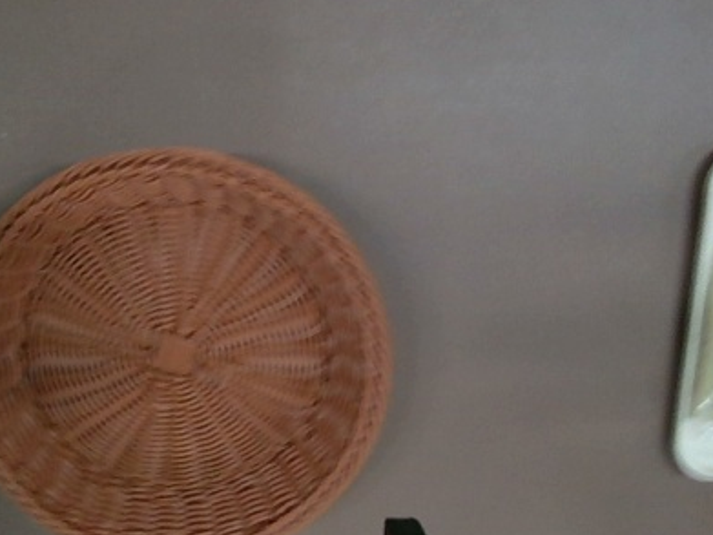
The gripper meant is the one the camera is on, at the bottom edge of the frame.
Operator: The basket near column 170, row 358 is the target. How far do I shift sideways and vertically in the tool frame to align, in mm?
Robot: left by 61 mm, down by 56 mm
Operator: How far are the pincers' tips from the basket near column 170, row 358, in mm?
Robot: 353 mm
